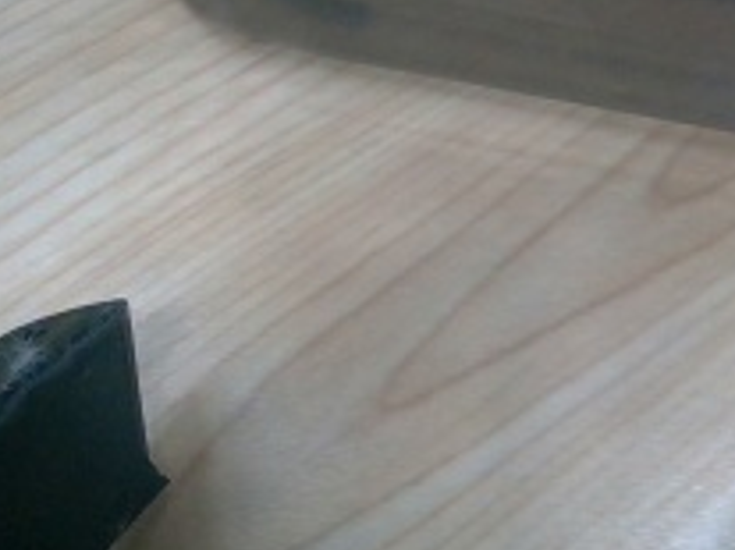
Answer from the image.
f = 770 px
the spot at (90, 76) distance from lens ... 0.131 m
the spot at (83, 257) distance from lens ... 0.116 m
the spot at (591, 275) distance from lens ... 0.109 m
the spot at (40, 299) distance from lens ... 0.114 m
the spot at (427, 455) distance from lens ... 0.100 m
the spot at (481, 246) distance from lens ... 0.113 m
